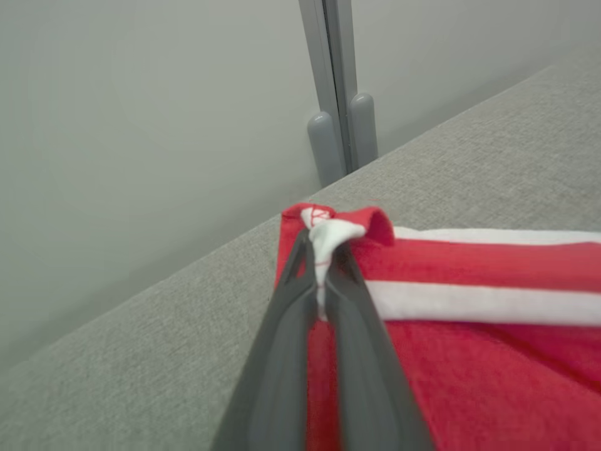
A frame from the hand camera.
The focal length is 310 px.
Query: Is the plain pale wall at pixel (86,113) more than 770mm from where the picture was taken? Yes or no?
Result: no
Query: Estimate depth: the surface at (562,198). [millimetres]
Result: The z-distance from the camera to the surface at (562,198) is 124mm.
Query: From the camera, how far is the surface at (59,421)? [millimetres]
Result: From where the picture was taken, the surface at (59,421) is about 130mm away.
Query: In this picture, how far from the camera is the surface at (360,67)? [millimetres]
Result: The surface at (360,67) appears at a camera distance of 391mm.
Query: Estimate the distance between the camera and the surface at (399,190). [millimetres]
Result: The distance from the camera to the surface at (399,190) is 164mm.
